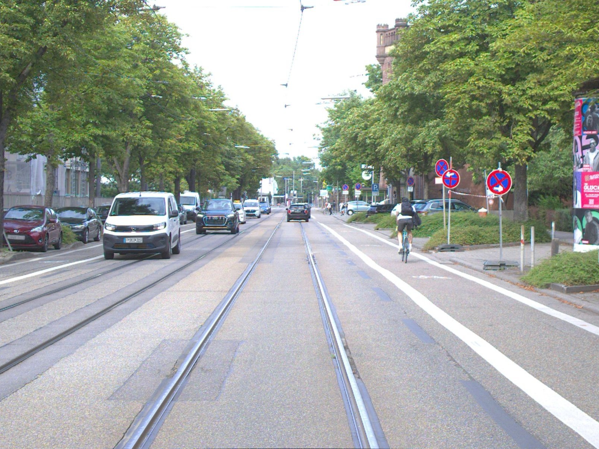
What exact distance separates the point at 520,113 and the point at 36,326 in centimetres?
2884

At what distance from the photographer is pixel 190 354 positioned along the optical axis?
12711mm

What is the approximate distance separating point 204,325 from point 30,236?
26.6 meters

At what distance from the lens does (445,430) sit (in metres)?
8.63

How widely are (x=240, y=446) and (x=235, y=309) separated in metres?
10.1

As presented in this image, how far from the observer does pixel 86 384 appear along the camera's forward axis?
34.4 ft

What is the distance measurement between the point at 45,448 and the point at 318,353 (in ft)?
17.2

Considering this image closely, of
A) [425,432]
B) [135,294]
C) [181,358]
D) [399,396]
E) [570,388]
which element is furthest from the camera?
[135,294]

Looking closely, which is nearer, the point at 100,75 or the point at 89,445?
the point at 89,445

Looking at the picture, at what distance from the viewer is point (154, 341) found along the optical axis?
13674mm

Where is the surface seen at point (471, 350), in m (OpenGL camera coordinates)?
(1.79, -1.31, -13.41)

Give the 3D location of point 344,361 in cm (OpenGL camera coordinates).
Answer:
(44, -132, -1243)

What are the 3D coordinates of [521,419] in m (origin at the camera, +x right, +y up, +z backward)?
(1.59, -1.39, -9.20)

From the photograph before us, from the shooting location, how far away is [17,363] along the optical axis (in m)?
11.9

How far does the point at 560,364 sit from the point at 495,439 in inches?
168

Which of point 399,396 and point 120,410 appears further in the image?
point 399,396

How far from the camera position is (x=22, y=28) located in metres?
34.4

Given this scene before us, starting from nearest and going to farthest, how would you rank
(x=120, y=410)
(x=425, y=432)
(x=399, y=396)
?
1. (x=425, y=432)
2. (x=120, y=410)
3. (x=399, y=396)

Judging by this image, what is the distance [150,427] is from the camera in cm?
861

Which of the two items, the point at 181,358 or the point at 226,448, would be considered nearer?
the point at 226,448

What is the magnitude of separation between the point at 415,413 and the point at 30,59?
102 feet

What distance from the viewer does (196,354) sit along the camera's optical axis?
42.4 feet

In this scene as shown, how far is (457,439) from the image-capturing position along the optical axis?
26.8ft
